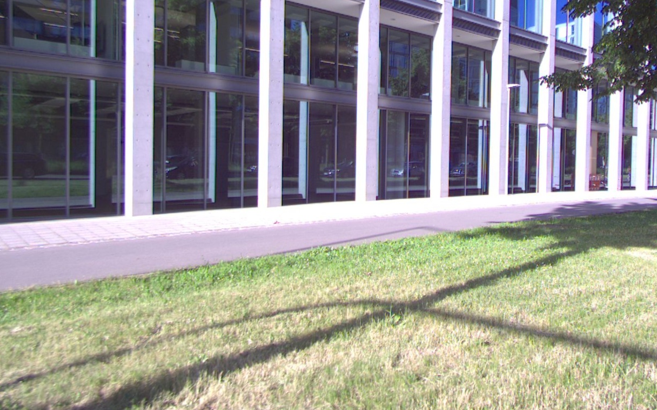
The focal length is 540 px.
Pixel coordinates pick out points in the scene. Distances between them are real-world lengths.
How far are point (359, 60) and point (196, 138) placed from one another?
5.89 m

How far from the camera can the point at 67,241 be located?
10056mm

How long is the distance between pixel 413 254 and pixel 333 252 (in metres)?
1.39

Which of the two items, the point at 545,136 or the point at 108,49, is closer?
the point at 108,49

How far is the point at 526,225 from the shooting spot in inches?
467

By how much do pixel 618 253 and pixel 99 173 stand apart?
14126 millimetres

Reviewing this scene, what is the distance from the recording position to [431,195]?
20.3 m

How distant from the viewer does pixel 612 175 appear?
1153 inches

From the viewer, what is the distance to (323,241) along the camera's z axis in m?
10.3

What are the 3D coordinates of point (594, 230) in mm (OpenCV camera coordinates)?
(5517, 515, 10779)

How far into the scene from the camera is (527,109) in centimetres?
2656

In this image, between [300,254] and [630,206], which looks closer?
[300,254]

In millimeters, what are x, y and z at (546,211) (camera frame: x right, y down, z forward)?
(6501, 180, 15556)

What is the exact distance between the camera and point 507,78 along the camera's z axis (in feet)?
72.5

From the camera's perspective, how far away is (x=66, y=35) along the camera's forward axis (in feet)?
46.4

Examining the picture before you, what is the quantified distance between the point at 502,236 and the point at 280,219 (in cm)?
536

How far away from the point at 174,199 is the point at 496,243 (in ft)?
39.3

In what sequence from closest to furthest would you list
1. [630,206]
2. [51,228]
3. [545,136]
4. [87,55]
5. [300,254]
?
[300,254]
[51,228]
[87,55]
[630,206]
[545,136]

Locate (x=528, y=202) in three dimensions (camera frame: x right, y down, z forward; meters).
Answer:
(7.07, -0.10, 18.44)

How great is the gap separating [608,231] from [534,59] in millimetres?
18519

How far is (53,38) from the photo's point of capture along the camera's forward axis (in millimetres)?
14102

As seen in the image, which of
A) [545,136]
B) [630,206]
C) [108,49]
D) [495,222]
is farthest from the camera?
[545,136]
